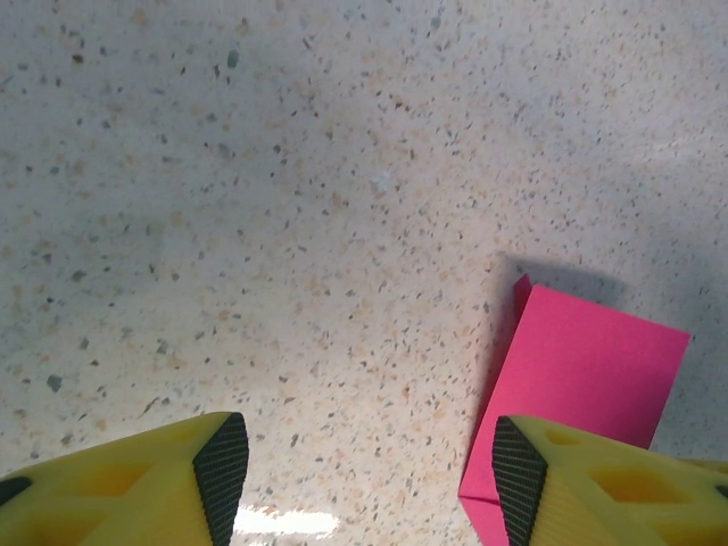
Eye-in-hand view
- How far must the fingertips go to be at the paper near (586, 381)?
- 13.7 cm
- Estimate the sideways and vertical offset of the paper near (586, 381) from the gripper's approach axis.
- right by 9.3 cm; down by 5.6 cm
